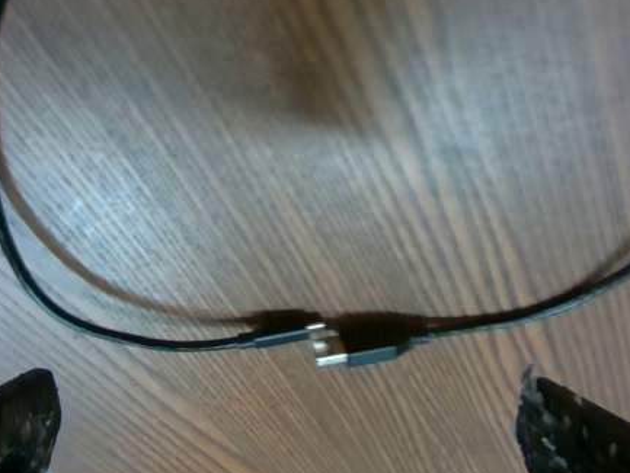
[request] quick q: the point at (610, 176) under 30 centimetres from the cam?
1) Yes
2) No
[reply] 1)
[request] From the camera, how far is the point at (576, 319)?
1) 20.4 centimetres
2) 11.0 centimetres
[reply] 1)
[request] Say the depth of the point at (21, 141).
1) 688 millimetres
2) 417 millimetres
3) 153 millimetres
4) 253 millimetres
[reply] 3)
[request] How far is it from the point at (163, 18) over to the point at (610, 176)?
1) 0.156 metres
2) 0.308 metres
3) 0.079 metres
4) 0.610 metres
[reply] 1)
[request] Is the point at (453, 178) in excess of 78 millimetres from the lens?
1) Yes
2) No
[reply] 1)
